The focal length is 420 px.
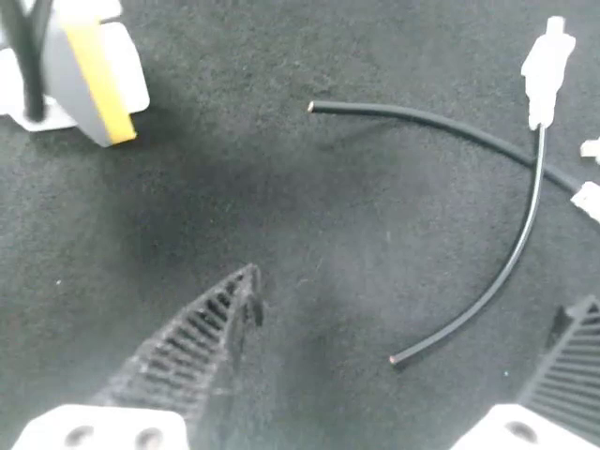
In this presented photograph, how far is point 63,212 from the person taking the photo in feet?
0.54

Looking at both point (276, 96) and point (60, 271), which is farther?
point (276, 96)

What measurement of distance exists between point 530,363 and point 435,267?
0.05 m

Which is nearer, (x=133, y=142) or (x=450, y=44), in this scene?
(x=133, y=142)

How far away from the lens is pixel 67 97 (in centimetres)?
13.8

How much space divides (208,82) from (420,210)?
0.11 m

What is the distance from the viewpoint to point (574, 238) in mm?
186

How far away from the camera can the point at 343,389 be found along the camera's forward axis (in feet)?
0.52

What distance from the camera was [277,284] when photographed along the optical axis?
0.546 feet

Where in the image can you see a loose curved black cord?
(494, 288)

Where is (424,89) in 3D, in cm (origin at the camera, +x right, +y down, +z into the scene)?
(6.1, -6.1, 20.1)

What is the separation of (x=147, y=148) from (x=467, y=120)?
144 millimetres

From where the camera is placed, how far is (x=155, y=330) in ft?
0.51

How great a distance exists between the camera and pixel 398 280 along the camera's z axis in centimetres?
17.2

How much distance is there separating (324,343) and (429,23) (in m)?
0.16

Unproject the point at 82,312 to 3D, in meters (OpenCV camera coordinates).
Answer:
(-0.077, 0.034, 0.156)

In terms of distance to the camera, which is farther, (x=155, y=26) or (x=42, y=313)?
(x=155, y=26)

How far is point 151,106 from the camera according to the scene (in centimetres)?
18.3
